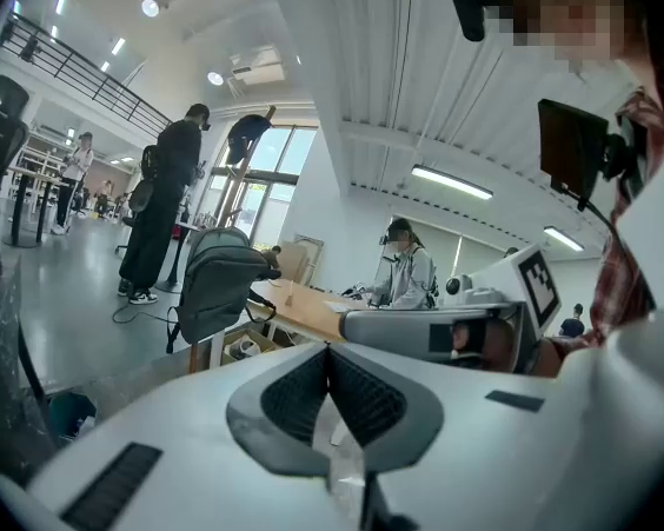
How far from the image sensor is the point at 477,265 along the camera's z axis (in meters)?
3.43

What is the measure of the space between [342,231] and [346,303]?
104.67 inches

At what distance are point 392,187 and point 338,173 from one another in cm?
126.7

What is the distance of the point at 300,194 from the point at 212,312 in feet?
13.31

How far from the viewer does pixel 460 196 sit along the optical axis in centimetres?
282.4

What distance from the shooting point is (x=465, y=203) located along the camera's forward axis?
2.98 m

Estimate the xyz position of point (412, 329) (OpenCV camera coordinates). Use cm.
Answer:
(5.1, 4.0, 10.4)

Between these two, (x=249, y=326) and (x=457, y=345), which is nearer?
(x=457, y=345)

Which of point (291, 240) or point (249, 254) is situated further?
point (291, 240)

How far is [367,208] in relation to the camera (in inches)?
152.90

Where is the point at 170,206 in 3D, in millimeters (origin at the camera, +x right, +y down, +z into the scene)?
(-1254, -440, 1033)

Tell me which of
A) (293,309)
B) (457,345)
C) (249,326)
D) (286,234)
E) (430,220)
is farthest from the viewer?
(286,234)

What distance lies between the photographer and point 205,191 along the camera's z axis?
15.563ft

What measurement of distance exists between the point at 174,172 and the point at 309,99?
14.916 ft

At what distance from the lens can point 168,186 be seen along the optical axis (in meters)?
0.97

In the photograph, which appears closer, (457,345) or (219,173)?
(457,345)

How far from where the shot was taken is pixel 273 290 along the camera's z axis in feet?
4.32

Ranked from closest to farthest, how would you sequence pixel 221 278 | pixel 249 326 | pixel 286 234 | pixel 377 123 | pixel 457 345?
pixel 457 345 → pixel 221 278 → pixel 249 326 → pixel 377 123 → pixel 286 234

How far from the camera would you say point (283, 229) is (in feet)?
13.86

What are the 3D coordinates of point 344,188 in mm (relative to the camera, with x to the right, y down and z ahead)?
(282, -1699, 3717)

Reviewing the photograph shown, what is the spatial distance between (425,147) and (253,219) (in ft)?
14.26

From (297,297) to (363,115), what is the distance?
2300mm

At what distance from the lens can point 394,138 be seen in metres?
1.88
